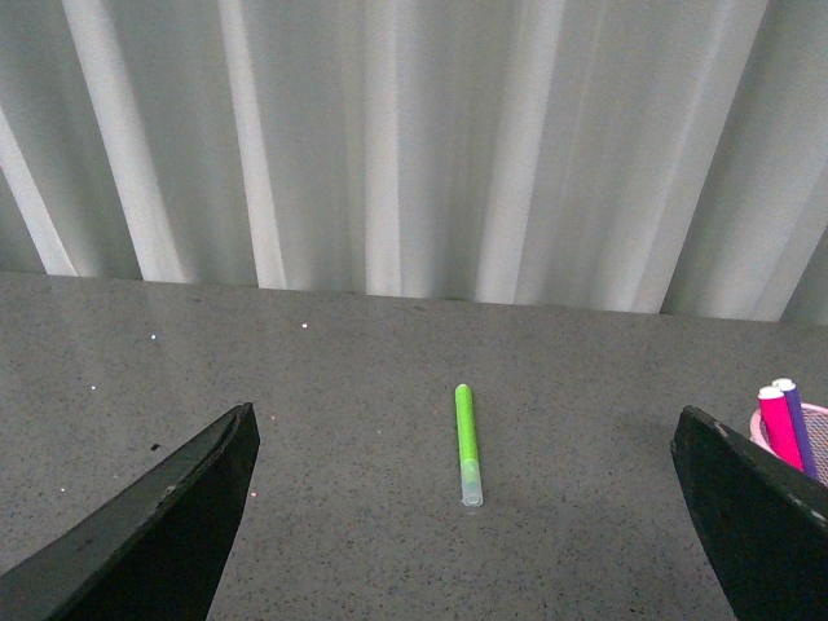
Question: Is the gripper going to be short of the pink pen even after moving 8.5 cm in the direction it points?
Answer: Yes

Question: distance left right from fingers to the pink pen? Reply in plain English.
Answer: It comes to 22.0 cm right.

